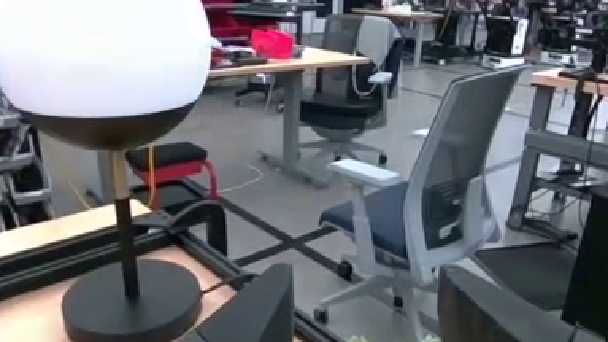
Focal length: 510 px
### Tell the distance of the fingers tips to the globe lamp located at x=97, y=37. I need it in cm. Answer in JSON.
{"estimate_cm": 38.2}

